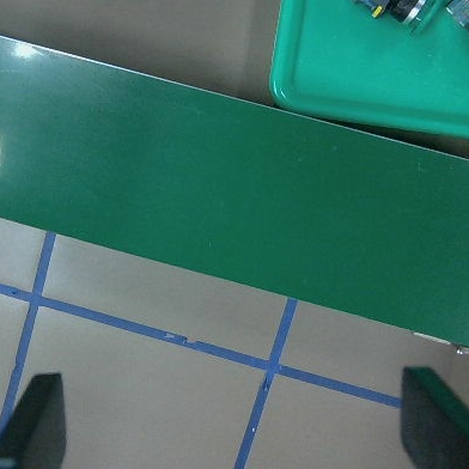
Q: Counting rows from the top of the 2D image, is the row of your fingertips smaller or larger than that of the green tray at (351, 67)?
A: larger
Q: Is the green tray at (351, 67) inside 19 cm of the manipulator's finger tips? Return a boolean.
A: false
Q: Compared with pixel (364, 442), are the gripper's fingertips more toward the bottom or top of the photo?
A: top
